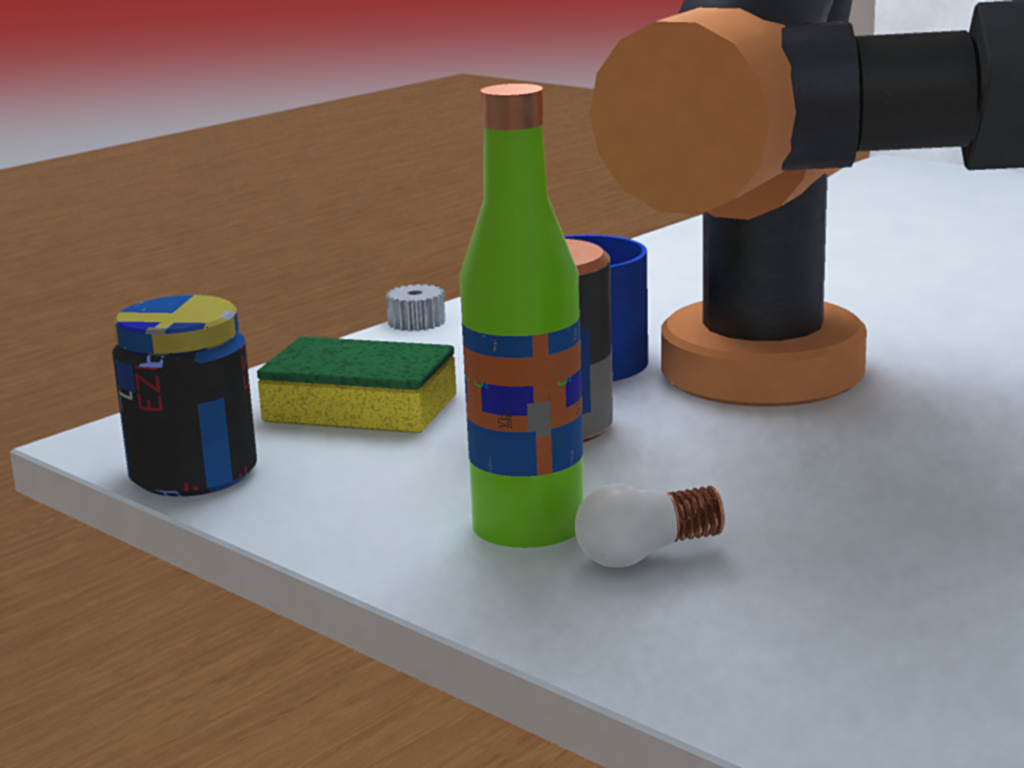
<question>Under 200 centimeters from the camera, the sponge at [357, 384]?</question>
<answer>yes</answer>
<question>How far into the scene is the bottle at [521, 339], counting from the camera? [cm]</question>
<answer>79.9</answer>
<question>How far is the gear at [415, 307] from the bottle at [521, 339]? [cm]</question>
<answer>38.7</answer>
<question>Tell me the distance from the camera to the bulb at [644, 521]. [cm]</question>
<answer>79.3</answer>
